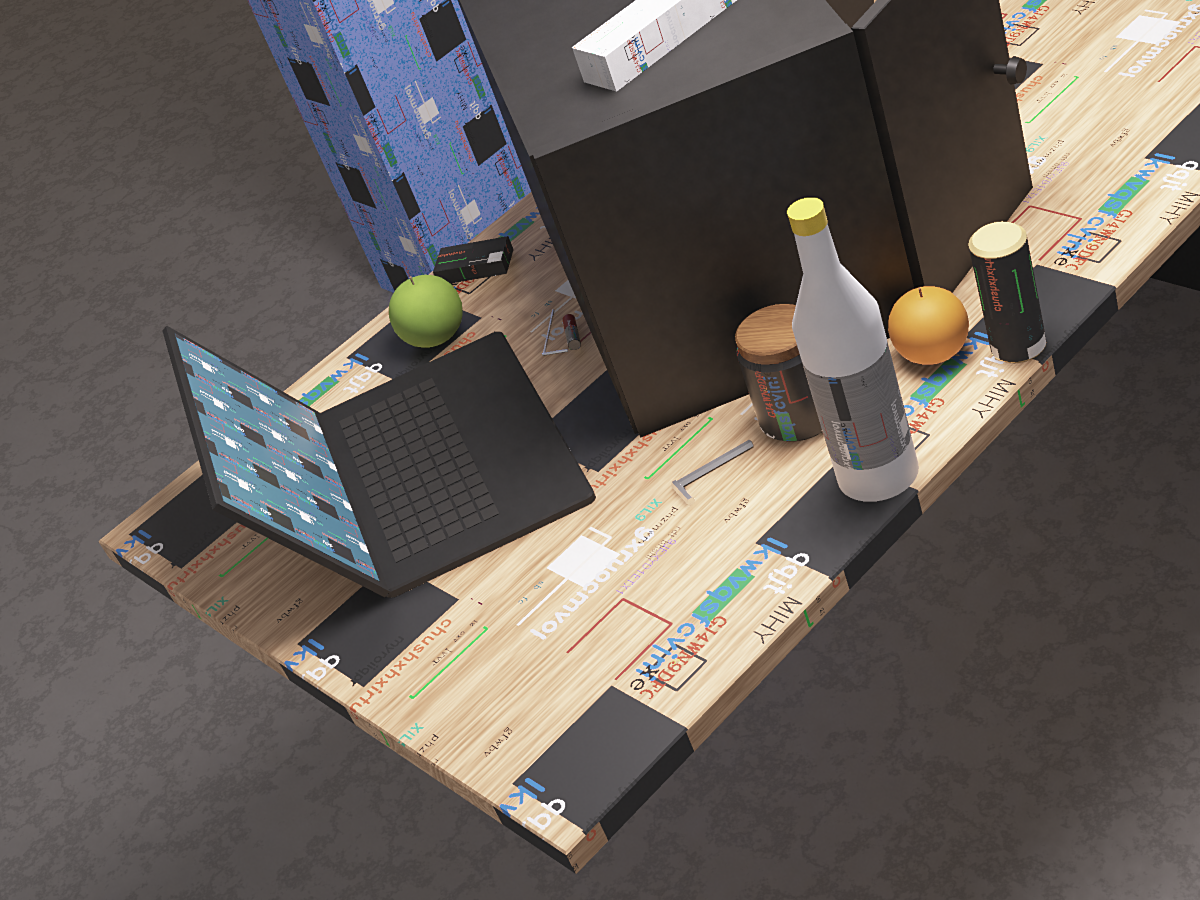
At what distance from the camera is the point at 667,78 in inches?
66.22

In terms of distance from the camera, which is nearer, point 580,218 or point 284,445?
point 580,218

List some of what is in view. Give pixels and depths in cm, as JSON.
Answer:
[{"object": "jar", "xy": [776, 374], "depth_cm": 171.8}, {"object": "battery", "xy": [571, 332], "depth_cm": 199.9}]

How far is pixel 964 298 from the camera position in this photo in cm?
186.4

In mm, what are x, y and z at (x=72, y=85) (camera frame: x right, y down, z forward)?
(-1313, -907, 4608)

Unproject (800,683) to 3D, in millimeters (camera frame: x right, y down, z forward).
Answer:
(263, 306, 2429)

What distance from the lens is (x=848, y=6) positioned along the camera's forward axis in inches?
89.46

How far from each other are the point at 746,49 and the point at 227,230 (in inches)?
91.23

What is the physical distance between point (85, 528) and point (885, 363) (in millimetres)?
1944

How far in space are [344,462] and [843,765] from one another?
77.5 centimetres

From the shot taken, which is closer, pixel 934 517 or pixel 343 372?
pixel 343 372

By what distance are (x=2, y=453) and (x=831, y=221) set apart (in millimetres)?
2148

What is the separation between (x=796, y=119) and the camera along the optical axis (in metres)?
1.683

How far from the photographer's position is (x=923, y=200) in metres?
1.788

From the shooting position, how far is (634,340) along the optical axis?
70.17 inches

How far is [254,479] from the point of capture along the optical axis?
1.757 meters

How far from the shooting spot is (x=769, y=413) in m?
1.757
